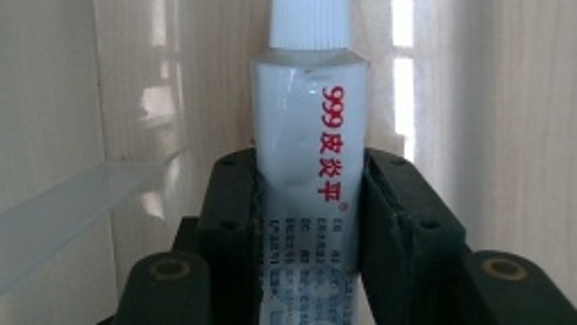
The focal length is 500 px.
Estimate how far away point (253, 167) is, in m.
0.094
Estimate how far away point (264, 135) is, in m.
0.088
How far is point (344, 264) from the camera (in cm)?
9.1
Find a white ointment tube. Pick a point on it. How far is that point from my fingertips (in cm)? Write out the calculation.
Where the fingertips would meet: at (306, 187), depth ≈ 11.2 cm
White ointment tube: at (310, 73), depth ≈ 8.2 cm
Forward = object depth − fingertip depth = 8.2 − 11.2 = -3.0 cm
Right of the fingertips ≈ -0.2 cm
Down from the fingertips ≈ -2.1 cm
Total distance = √(forward² + right² + down²) = √((-3.0)² + (-0.2)² + (-2.1)²) = 3.7 cm
